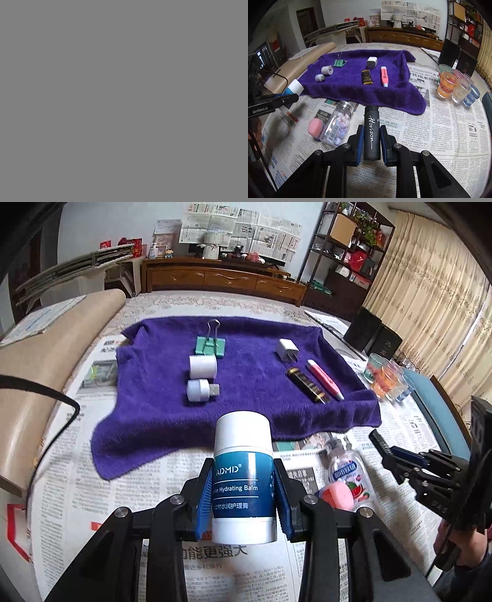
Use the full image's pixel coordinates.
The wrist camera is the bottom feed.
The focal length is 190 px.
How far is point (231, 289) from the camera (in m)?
1.691
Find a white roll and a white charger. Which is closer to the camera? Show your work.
White roll: pixel (203, 366), depth ≈ 20.9 cm
White charger: pixel (287, 350), depth ≈ 27.7 cm
Compare the depths: 20.9 < 27.7
Closer: white roll
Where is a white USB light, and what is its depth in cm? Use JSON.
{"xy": [201, 389], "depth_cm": 19.1}
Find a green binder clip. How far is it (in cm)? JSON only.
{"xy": [210, 344], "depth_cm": 25.4}
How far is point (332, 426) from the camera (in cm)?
21.8
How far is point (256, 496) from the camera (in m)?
0.086
